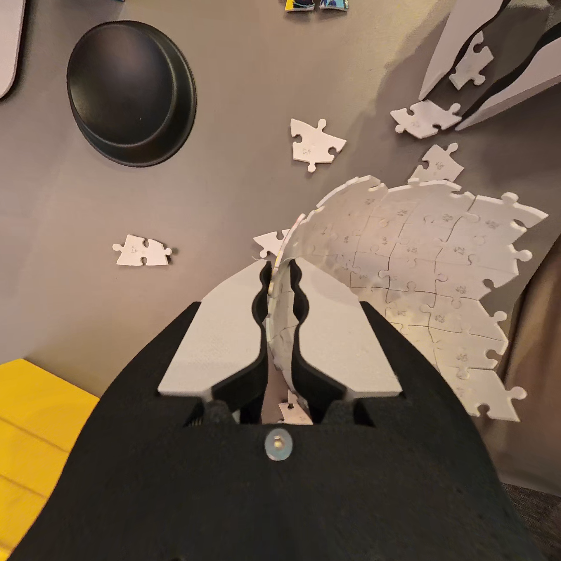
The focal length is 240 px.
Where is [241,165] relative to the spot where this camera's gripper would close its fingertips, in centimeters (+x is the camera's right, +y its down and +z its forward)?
(-2.9, -7.3, 2.9)

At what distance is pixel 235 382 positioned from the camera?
66 millimetres

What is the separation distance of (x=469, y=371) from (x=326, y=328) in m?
0.11

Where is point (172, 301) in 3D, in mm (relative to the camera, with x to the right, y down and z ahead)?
(-88, 17, 191)

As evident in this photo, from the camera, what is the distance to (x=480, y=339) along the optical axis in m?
0.13

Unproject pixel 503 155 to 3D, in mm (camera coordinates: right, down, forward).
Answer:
(153, -86, 162)

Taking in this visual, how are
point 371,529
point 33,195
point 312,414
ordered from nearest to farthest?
point 371,529 → point 312,414 → point 33,195

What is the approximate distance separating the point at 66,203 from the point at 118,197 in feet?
0.14

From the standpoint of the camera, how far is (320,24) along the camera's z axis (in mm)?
154

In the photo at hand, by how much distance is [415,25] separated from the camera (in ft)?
0.50

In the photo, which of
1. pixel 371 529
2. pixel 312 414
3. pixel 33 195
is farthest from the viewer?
pixel 33 195

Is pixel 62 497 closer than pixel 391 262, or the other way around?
pixel 62 497

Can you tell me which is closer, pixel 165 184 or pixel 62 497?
pixel 62 497

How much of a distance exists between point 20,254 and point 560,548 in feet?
6.58

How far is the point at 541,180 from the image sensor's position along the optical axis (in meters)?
0.16

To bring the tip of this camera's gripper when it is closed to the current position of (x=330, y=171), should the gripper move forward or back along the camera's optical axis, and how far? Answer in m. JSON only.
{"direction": "forward", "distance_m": 0.026}

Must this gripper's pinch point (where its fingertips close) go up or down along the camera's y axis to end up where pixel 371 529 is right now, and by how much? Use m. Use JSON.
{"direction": "down", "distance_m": 0.051}

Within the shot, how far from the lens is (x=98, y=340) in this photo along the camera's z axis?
0.657ft

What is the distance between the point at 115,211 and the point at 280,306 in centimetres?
15.3

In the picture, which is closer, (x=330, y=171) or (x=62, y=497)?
(x=62, y=497)

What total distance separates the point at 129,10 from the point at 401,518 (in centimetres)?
27.9

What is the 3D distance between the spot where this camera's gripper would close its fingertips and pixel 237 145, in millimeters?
96

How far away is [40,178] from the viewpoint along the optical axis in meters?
0.18

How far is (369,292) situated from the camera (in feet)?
0.58

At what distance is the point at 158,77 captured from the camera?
0.501ft

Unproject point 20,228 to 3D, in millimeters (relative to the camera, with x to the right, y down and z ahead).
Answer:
(-207, -41, 187)

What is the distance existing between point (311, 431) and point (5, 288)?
27.9 centimetres
